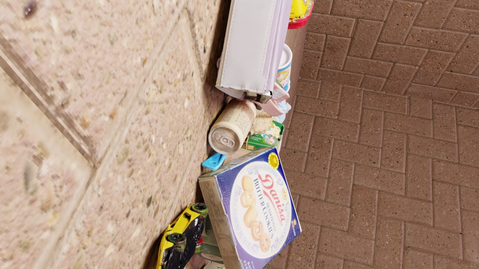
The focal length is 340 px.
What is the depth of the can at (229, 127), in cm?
59.4
